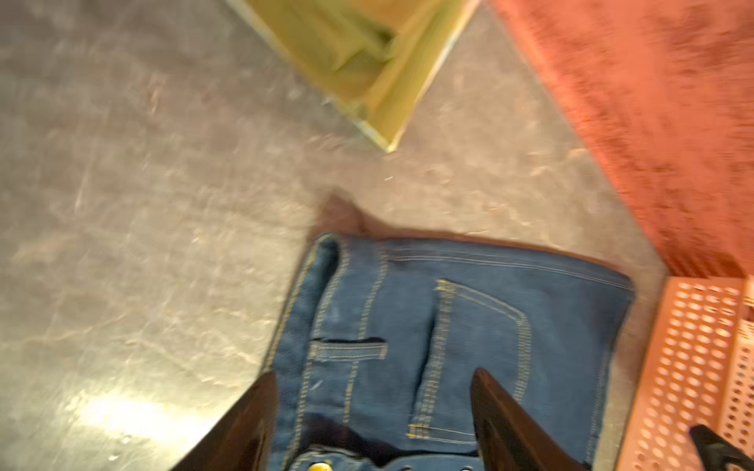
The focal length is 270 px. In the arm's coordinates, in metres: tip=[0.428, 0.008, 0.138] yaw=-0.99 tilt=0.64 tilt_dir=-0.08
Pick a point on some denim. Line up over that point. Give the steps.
Denim: pixel (401, 313)
Spot straight below the gripper: (305, 309)
Offset right in the picture: about 0.081 m
Offset up in the picture: about -0.010 m
Picture right, in the arm's axes = (cos(yaw), sin(yaw)) = (cos(-0.99), sin(-0.99)) = (0.549, -0.836)
Picture up, in the arm's axes = (-sin(yaw), cos(yaw)) = (0.836, 0.549)
Move = offset right * picture right + offset up * picture up = 0.081 * (0.549, -0.836) + (-0.010) * (0.836, 0.549) = (0.036, -0.073) m
New position = tip + move = (0.428, 0.008) + (0.036, -0.073) = (0.464, -0.065) m
Distance to move = sqrt(0.036^2 + (-0.073)^2) = 0.081 m
Lined up already (within 0.02 m)? 0.081 >= 0.02, so no
